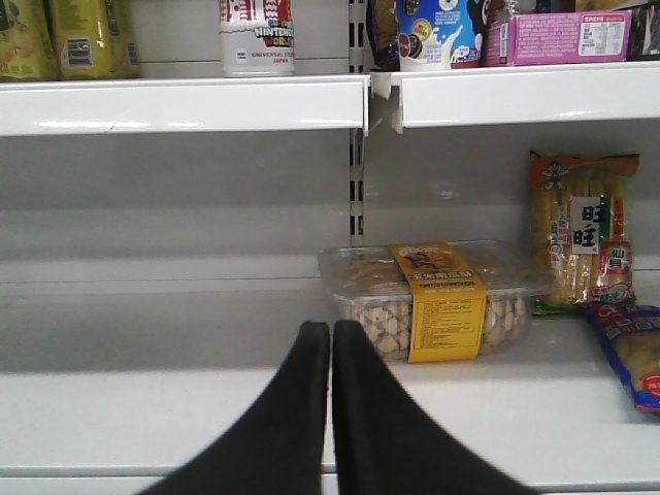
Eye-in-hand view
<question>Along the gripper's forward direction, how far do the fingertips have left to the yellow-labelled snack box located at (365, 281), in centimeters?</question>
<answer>about 38.0 cm</answer>
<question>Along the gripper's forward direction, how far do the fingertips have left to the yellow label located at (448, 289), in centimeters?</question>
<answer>about 34.1 cm</answer>
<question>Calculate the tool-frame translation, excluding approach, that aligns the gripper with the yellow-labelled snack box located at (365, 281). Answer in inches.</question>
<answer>right by 1.6 in, down by 6.8 in</answer>
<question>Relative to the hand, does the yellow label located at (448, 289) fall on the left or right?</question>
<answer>right</answer>
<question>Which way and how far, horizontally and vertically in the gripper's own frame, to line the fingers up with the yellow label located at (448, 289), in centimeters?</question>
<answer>right by 11.7 cm, down by 16.1 cm</answer>
